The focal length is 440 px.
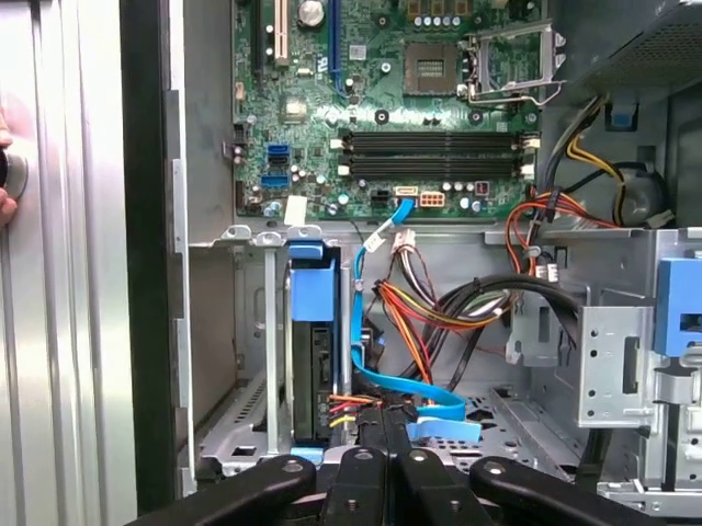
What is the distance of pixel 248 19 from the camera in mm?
346

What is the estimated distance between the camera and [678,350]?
20.0cm

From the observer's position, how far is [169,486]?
0.210 meters

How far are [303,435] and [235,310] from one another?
0.173 m

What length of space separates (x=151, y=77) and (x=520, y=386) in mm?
350

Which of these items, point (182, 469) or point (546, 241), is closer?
point (182, 469)

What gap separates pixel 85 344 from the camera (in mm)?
386

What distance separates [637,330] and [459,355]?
17.4 centimetres

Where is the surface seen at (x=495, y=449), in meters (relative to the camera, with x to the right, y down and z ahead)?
(0.092, 0.115, 0.273)

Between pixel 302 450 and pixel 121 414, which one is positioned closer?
pixel 302 450

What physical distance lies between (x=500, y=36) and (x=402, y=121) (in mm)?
98

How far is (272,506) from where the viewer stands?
0.098 m

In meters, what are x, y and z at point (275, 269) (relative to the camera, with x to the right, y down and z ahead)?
(-0.039, 0.000, 0.224)

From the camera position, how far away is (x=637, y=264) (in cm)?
22.0

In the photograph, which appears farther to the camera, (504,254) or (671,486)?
(504,254)

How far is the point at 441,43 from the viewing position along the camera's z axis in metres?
0.341

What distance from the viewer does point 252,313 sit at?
14.81 inches

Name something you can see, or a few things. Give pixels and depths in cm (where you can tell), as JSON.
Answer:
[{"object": "blue ribbon cable", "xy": [378, 378]}, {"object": "disk", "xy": [313, 351], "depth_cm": 22.4}]
